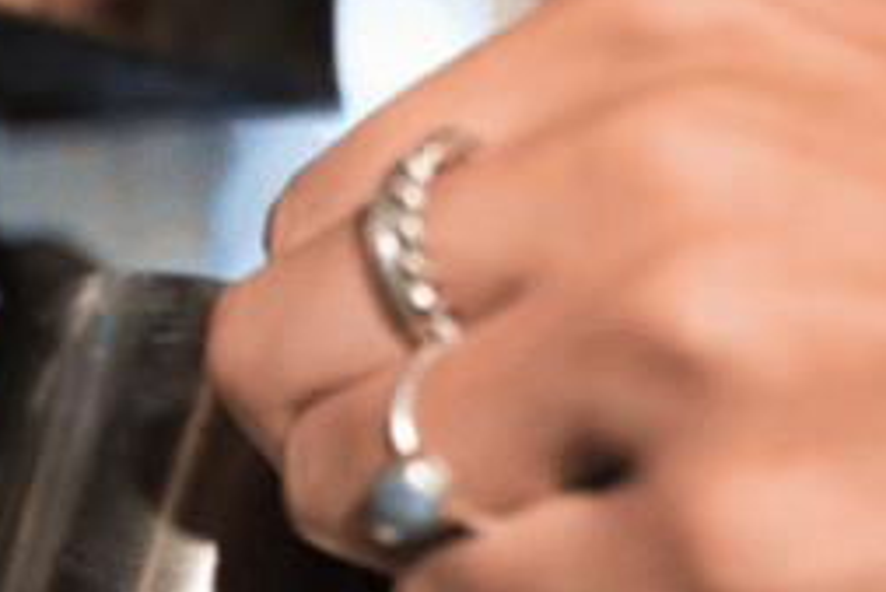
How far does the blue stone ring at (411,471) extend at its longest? 0.022 meters
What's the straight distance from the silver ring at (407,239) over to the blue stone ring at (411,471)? 0.025 meters
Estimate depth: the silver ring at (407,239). 0.454 meters
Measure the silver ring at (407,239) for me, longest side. 0.020 meters
